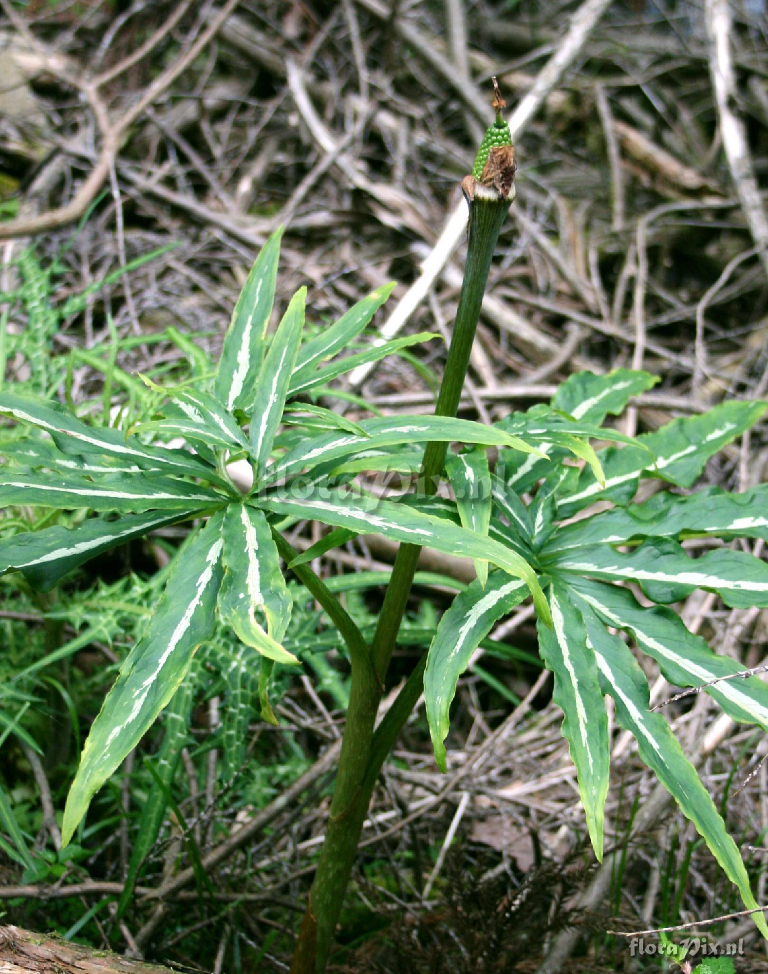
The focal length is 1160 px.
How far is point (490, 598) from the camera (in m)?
0.500
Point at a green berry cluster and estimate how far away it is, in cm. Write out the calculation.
Pixel: (489, 143)
Endpoints: (473, 174), (505, 121)
Size in the image = √((505 - 473)² + (174 - 121)²) = 62 px
True size ≈ 2.4 cm
Distance from the camera = focal length · true size / size in the image = 1160 · 2.4 / 62 = 44.9 cm
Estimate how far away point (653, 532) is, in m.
0.542
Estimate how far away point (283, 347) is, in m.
0.530
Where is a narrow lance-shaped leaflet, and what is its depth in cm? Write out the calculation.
Pixel: (152, 667)
Endpoints: (62, 839), (219, 512)
Size in the image = √((219 - 62)² + (839 - 512)²) = 363 px
True size ≈ 14.3 cm
Distance from the camera = focal length · true size / size in the image = 1160 · 14.3 / 363 = 45.7 cm
